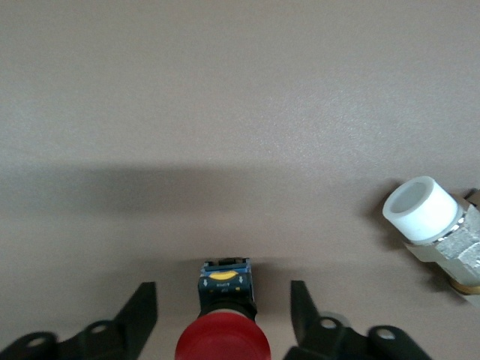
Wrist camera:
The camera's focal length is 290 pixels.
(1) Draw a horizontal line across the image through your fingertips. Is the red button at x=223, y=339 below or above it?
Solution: The red button at x=223, y=339 appears below the fingertips in the image.
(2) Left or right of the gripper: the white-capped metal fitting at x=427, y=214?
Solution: Right, as far as I can tell.
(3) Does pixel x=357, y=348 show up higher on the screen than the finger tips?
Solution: No.
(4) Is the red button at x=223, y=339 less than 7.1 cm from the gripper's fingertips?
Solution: yes
